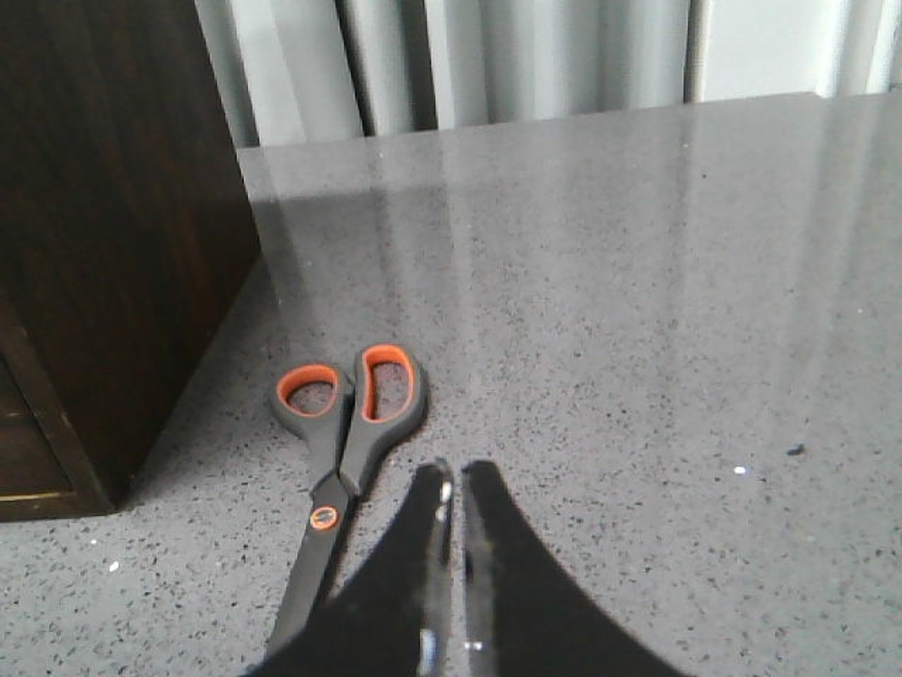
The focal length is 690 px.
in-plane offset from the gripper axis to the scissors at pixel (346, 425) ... 1.9 inches to the left, 3.4 inches down
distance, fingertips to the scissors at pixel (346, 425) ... 8.4 inches
